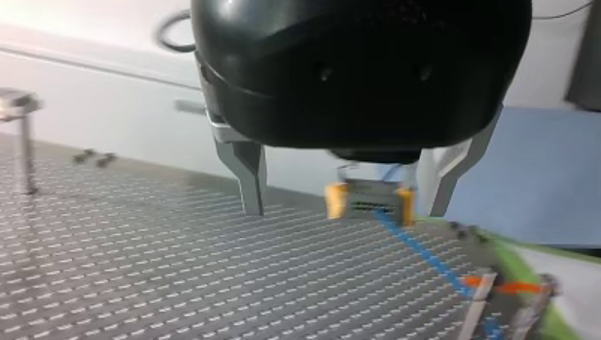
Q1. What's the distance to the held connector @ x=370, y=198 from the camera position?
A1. 33.4 cm

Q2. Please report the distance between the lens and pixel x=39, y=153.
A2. 61.9 cm

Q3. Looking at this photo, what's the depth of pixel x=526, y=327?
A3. 18.3 cm

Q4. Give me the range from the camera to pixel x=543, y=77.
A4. 114.5 cm

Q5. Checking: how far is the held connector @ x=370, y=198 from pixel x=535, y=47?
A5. 100.6 cm

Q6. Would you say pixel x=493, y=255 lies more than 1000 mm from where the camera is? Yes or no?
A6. no

